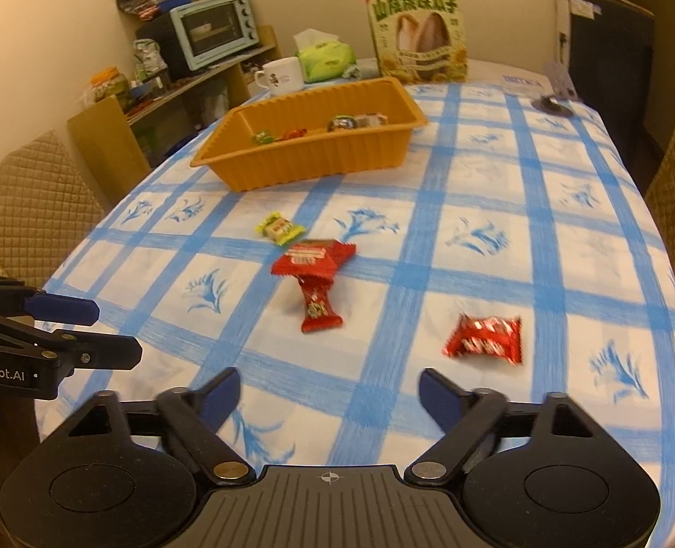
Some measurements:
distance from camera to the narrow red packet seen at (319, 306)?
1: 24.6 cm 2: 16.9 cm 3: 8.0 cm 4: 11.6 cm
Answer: 1
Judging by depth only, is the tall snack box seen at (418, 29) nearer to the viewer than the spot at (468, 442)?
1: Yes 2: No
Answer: 2
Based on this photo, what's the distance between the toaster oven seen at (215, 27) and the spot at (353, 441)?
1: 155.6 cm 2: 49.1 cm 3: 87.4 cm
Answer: 1
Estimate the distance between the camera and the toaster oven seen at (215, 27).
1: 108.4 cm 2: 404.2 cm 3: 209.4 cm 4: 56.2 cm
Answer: 1
